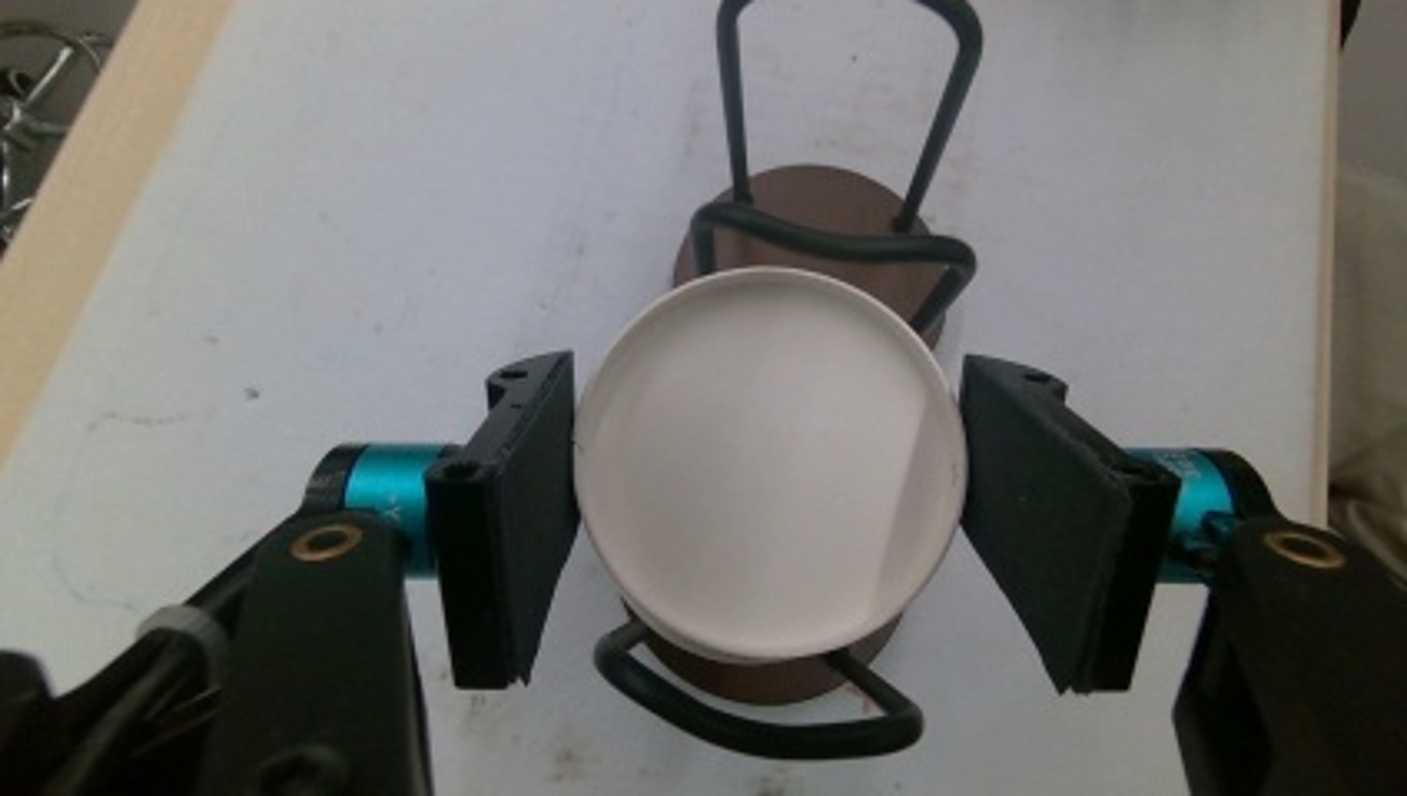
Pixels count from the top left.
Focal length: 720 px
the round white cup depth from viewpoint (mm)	100
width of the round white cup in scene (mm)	55
